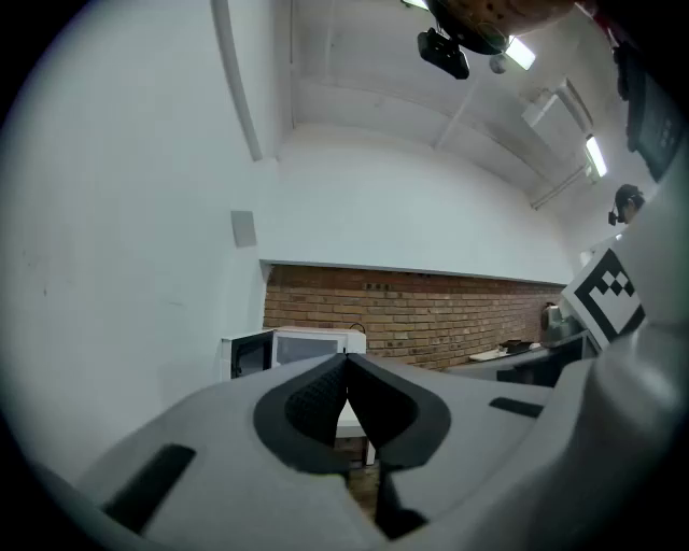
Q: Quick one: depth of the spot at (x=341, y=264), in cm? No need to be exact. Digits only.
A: 101
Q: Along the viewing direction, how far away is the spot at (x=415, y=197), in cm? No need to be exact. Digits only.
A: 123
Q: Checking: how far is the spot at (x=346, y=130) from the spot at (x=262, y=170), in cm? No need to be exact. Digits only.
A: 108
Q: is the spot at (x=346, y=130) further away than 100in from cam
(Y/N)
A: N.
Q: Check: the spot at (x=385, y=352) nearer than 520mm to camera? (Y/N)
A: N.
